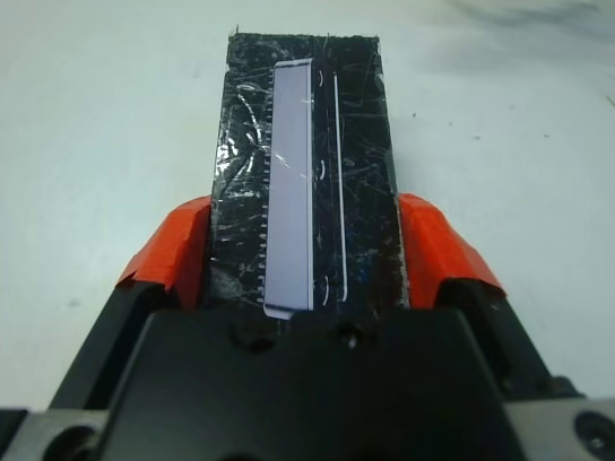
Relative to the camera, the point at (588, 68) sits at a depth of 213mm.
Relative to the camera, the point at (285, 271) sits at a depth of 98mm.
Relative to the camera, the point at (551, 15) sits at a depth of 256mm.
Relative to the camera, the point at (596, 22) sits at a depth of 255mm.
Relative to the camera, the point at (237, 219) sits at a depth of 105mm.
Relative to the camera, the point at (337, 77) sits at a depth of 128mm.
